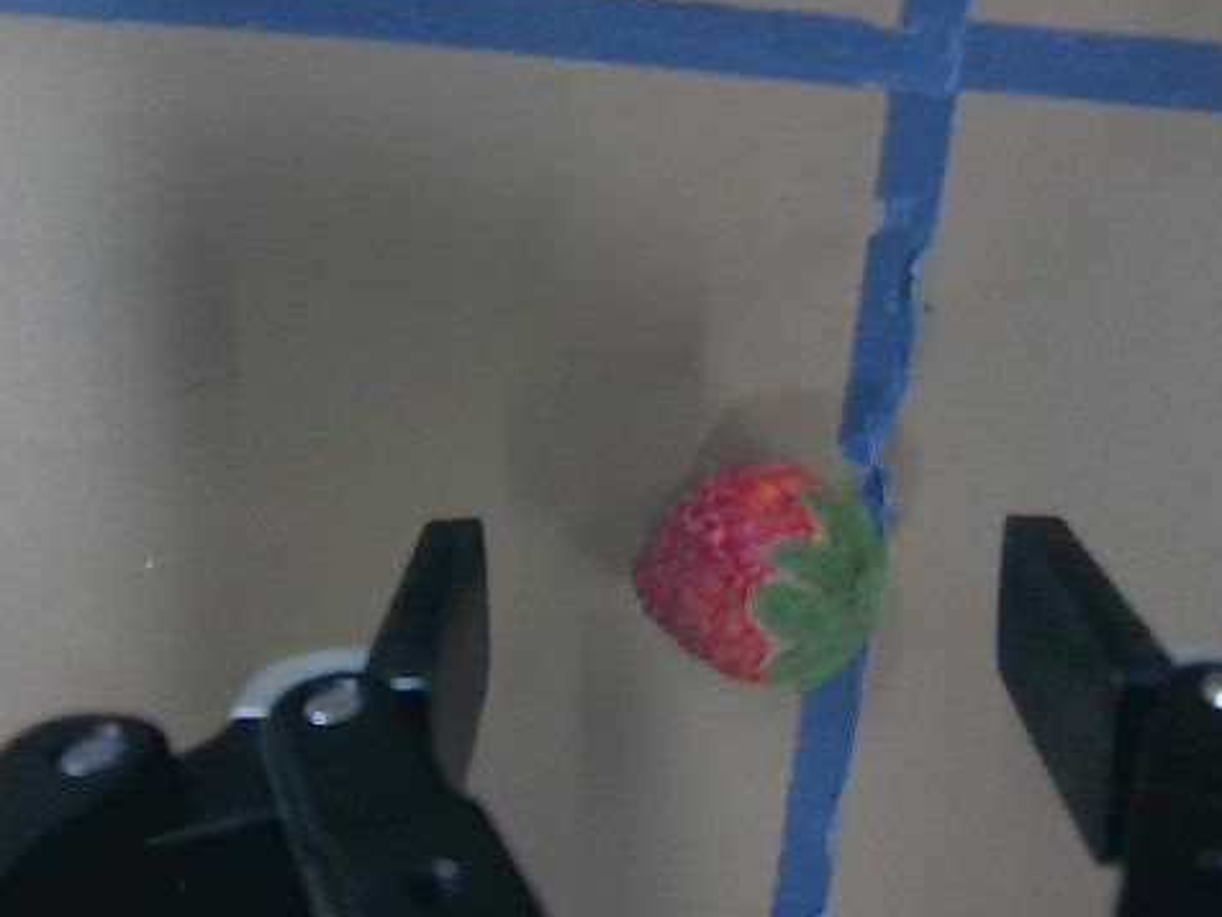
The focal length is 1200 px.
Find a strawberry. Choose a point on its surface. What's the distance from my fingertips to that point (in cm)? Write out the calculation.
Where the fingertips would meet: pixel (743, 587), depth ≈ 15.9 cm
Strawberry: pixel (758, 571), depth ≈ 16.0 cm
Forward = object depth − fingertip depth = 16.0 − 15.9 = 0.1 cm
Right of the fingertips ≈ 0.2 cm
Down from the fingertips ≈ -0.2 cm
Straight-line distance = √(forward² + right² + down²) = √(0.1² + 0.2² + (-0.2)²) = 0.3 cm
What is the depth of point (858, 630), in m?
0.16
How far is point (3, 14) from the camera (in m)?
0.17
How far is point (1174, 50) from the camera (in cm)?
16.9
